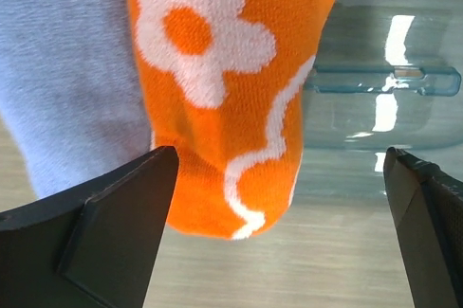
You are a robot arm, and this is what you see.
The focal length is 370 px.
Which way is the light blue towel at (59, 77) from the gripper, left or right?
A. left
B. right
A
